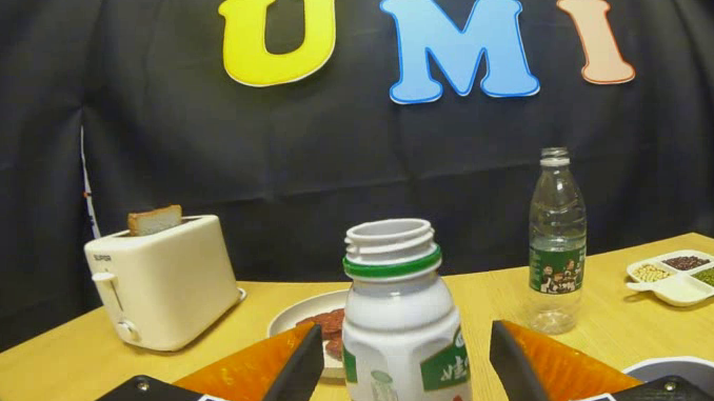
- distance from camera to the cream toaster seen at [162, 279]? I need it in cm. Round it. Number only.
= 34
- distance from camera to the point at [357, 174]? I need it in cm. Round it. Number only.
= 72
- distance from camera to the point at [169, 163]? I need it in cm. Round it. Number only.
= 74
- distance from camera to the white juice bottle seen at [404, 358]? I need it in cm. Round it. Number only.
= 10
